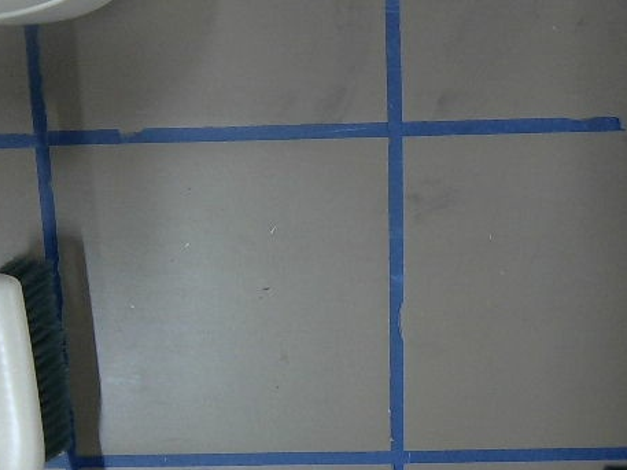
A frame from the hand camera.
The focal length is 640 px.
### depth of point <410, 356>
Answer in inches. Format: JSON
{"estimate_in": 17.9}

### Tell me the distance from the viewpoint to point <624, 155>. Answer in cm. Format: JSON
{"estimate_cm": 42.6}

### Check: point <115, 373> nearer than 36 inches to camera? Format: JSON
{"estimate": true}

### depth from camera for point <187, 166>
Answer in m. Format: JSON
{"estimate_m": 0.450}

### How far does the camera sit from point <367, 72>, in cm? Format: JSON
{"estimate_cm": 43.2}

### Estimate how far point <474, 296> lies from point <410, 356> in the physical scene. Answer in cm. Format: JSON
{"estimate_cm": 6.3}

